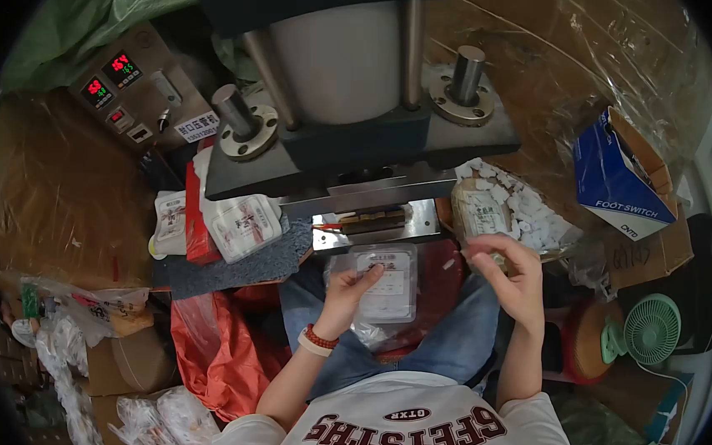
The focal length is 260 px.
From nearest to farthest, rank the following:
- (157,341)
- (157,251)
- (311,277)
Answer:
1. (157,251)
2. (311,277)
3. (157,341)

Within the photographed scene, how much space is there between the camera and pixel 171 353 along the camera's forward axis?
0.738 m

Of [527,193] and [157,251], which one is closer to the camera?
[527,193]

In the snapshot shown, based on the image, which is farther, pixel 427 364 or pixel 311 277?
pixel 311 277

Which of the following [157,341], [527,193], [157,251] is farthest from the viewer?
[157,341]

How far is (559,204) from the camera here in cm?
29.5

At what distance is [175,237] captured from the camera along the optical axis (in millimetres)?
443

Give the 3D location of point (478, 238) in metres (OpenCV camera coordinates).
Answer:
(0.122, 0.015, 0.234)

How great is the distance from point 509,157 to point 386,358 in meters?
0.516

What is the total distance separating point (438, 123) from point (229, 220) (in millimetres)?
402

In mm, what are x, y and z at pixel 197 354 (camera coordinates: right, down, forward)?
(-496, 402, 606)

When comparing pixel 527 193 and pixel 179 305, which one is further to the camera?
pixel 179 305

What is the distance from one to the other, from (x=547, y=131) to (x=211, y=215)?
541mm

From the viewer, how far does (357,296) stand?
1.173 feet

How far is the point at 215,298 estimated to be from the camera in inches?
23.25

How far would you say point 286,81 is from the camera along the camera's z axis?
114 mm

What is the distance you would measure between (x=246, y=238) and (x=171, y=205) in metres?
0.234

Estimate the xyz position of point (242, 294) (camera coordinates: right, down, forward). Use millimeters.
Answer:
(-331, 206, 674)

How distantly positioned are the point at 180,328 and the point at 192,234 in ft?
1.429

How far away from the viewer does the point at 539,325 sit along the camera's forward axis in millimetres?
231

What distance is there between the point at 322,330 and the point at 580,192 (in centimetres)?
37.3

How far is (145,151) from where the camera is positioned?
0.460m

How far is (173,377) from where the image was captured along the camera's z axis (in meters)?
0.681
